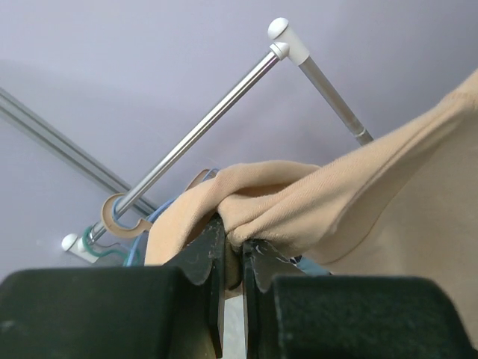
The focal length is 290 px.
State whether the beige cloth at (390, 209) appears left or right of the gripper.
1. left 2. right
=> 2.
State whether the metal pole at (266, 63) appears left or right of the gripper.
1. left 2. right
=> 2.
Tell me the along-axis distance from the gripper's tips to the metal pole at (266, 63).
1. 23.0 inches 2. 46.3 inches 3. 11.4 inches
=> 3.
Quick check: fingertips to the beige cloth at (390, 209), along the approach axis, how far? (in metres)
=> 0.008 metres
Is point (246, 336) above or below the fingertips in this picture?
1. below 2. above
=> 1.
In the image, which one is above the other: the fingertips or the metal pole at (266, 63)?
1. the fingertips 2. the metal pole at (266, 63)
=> 2.
